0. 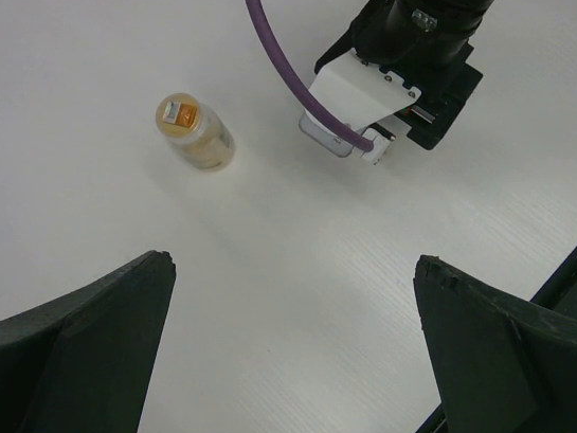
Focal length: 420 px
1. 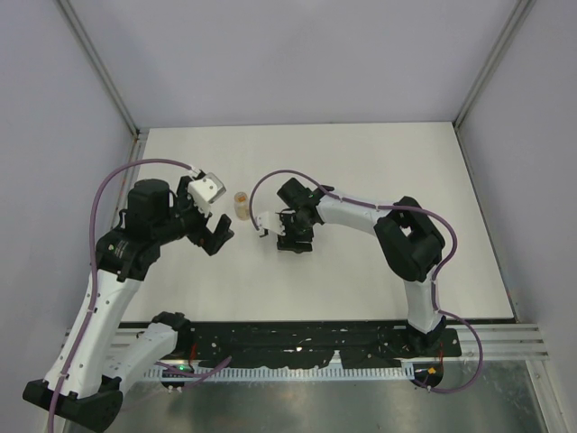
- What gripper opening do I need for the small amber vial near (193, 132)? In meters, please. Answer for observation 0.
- about 0.046 meters
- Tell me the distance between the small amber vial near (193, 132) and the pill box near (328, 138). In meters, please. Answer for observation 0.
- about 0.125 meters
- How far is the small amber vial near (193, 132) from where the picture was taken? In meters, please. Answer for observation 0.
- about 0.340 meters
